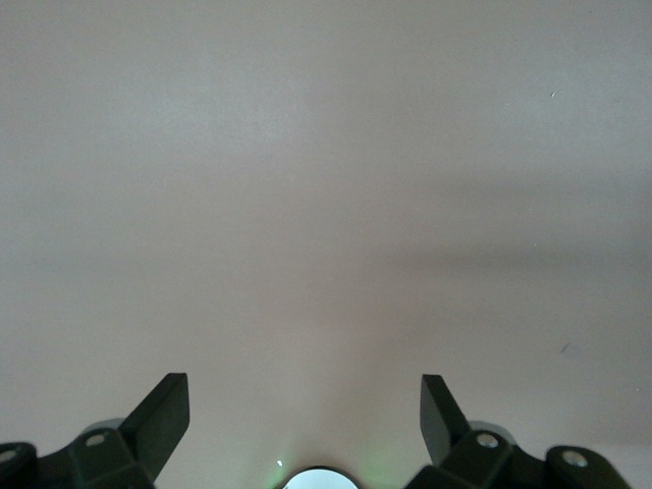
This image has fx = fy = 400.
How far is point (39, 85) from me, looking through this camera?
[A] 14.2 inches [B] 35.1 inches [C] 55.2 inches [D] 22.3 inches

[D]

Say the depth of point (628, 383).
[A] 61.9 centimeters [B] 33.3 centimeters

[A]

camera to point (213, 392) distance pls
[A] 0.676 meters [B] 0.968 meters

[A]

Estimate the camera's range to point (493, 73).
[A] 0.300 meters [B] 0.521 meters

[B]

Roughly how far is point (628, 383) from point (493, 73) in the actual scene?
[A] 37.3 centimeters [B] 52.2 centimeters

[B]

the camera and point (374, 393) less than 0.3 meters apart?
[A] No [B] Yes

[A]

